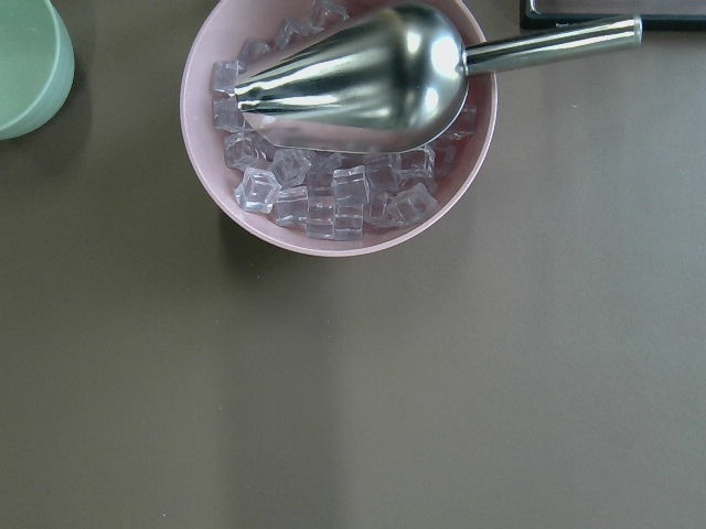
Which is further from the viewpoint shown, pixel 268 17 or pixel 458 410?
pixel 458 410

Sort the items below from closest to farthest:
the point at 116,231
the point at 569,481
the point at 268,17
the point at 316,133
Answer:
the point at 316,133 < the point at 268,17 < the point at 569,481 < the point at 116,231

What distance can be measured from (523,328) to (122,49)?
401mm

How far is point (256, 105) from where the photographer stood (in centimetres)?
32.5

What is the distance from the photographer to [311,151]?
349 mm

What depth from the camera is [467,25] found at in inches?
12.34

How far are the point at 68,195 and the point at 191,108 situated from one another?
0.554 feet

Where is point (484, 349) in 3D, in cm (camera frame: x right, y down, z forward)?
(10.1, 6.7, 39.5)

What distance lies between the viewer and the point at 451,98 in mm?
304

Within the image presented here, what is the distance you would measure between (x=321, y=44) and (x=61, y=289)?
29.0cm

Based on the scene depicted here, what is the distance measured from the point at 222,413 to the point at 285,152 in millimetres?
210

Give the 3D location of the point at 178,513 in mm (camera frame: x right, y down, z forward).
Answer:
(-138, 197, 400)

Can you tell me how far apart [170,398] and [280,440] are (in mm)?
95

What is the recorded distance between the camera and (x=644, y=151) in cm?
39.8

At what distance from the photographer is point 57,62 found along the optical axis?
1.221 ft

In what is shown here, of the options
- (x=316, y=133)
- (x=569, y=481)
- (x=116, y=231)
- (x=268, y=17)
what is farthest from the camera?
(x=116, y=231)

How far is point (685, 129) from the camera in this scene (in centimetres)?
39.7

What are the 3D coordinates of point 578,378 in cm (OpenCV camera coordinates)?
(17.1, 8.8, 38.9)

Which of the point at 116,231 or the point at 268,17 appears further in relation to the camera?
the point at 116,231

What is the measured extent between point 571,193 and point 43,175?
16.98 inches

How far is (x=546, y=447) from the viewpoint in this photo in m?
0.387

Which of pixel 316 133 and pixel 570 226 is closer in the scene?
pixel 316 133

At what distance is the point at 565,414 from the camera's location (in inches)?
15.28
